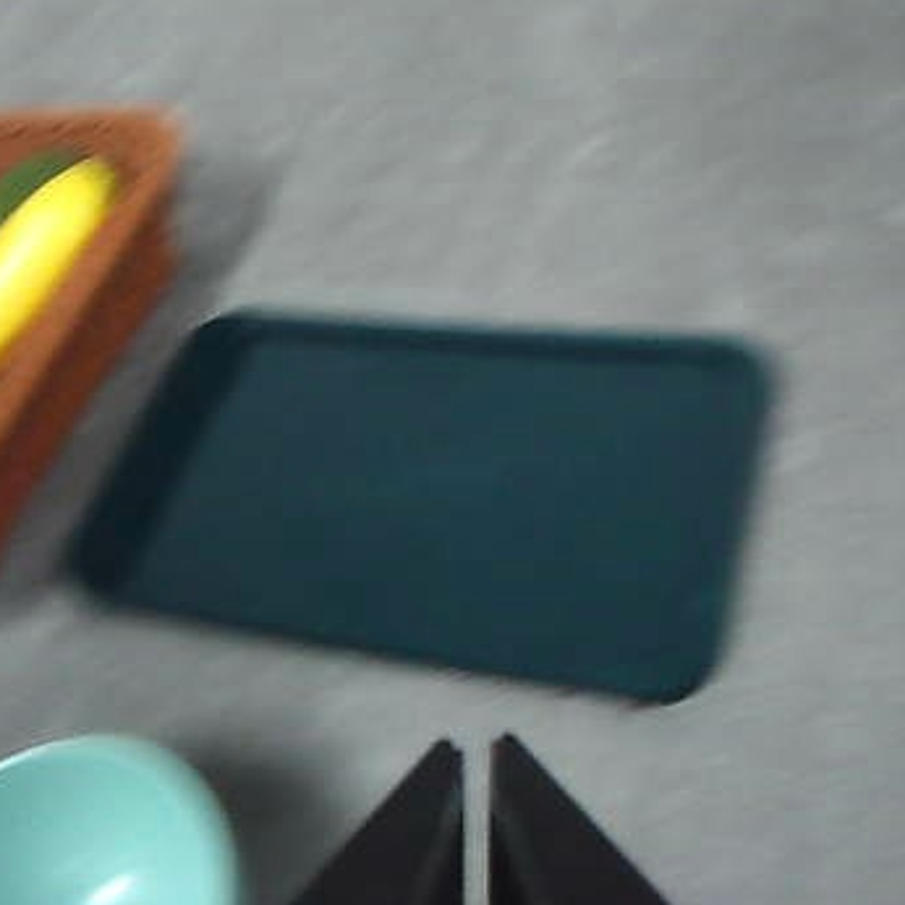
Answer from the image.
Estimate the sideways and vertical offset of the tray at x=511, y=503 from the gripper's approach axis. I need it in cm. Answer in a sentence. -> Move 1.5 cm right and 9.3 cm down.
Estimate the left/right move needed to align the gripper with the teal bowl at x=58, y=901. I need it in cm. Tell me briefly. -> Maybe 13.6 cm left.
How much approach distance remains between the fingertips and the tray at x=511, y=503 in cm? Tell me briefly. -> 31.1 cm in the pointing direction.
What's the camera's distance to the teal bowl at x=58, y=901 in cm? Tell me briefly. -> Approximately 38.9 cm.
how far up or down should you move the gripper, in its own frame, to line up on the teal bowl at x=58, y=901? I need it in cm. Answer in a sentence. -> Go 19.4 cm down.
